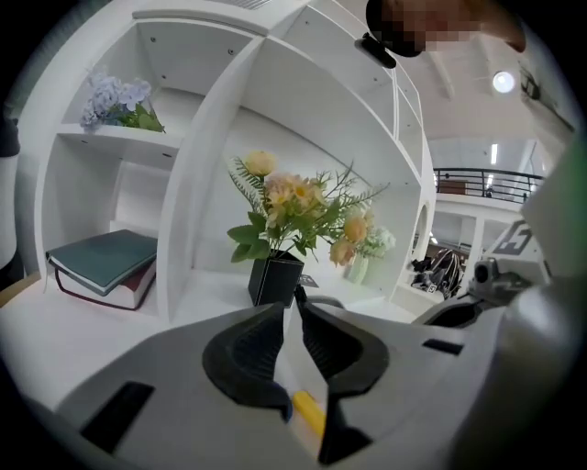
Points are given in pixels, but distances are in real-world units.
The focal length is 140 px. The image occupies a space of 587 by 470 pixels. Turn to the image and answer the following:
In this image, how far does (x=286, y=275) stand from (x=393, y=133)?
0.488 metres

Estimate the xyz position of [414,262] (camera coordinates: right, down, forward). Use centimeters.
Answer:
(119.1, 26.4, 109.4)

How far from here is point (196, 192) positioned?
0.709 ft

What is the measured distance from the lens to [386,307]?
0.419m

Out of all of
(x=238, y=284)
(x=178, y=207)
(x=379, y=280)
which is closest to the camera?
(x=178, y=207)

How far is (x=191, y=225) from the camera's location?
23.8 centimetres

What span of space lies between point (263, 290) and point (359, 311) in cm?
29.9

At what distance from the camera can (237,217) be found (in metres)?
0.382

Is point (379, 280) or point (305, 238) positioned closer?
point (305, 238)

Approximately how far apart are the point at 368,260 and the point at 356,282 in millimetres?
115

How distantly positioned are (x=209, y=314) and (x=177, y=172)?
229mm

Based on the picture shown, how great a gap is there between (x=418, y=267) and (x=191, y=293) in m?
1.634

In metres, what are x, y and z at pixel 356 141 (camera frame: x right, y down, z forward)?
(0.200, -0.295, 0.367)

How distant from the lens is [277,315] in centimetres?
8.7

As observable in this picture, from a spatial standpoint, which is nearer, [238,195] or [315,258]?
[238,195]

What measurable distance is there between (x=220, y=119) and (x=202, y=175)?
10.6 centimetres

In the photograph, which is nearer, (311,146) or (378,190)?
(311,146)

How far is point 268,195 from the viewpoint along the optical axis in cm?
16.9

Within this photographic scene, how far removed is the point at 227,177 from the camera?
1.162 feet

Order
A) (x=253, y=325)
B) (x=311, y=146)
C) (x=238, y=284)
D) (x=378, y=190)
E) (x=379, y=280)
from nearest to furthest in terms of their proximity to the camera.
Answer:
1. (x=253, y=325)
2. (x=238, y=284)
3. (x=311, y=146)
4. (x=379, y=280)
5. (x=378, y=190)

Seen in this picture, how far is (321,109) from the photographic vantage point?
28.2cm

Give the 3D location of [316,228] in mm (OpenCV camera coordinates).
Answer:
(31, -9, 177)

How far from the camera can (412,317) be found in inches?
14.54
